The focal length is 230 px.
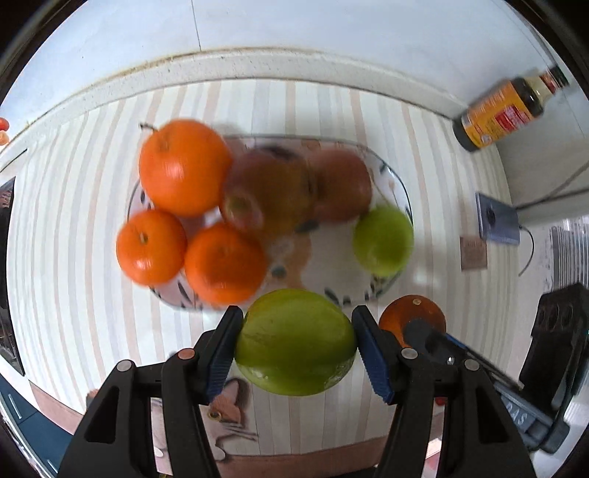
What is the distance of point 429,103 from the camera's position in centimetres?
27.3

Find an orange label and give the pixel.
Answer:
(504, 110)

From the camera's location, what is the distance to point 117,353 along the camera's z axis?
0.19 meters

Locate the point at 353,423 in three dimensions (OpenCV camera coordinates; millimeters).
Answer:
(75, 230, 228)

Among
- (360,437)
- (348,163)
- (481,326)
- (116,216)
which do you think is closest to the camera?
(348,163)

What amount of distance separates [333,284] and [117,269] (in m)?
0.25

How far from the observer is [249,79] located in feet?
0.79

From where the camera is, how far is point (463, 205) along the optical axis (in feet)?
0.92

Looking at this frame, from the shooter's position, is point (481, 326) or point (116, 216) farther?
point (481, 326)

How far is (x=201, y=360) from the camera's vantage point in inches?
2.75

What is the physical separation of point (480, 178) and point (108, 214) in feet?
1.90

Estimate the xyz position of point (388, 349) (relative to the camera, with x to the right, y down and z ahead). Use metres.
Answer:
(0.035, 0.038, 0.076)

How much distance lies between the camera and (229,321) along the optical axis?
0.10m

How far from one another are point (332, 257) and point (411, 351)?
16.2 cm

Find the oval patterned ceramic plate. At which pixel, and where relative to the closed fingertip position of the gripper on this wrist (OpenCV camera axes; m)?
(399,191), offset (0.119, -0.102, 0.106)

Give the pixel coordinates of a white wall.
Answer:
(294, 29)

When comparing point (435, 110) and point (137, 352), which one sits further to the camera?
point (435, 110)

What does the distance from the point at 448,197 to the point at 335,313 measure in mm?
291

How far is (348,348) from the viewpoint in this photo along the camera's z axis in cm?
9.4

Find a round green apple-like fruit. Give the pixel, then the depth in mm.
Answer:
(294, 342), 88 mm

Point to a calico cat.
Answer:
(224,407)

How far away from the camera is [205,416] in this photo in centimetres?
20.1
